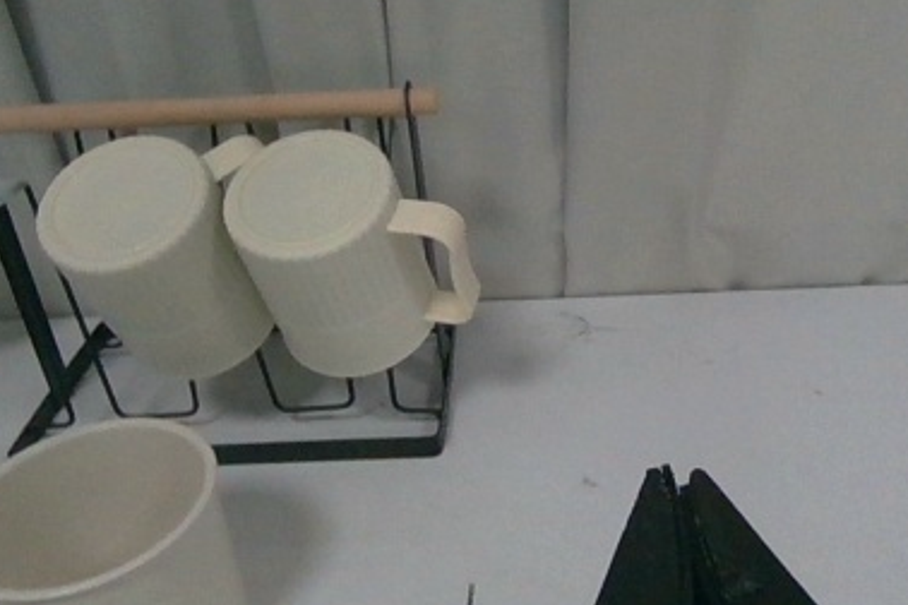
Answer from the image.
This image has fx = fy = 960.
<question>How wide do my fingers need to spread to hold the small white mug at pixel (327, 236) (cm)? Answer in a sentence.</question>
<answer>That'd be about 8 cm.</answer>
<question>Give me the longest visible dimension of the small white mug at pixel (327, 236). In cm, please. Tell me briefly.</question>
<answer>around 12 cm</answer>
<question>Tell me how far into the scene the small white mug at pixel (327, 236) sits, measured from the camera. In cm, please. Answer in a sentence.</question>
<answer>The depth is 40 cm.</answer>
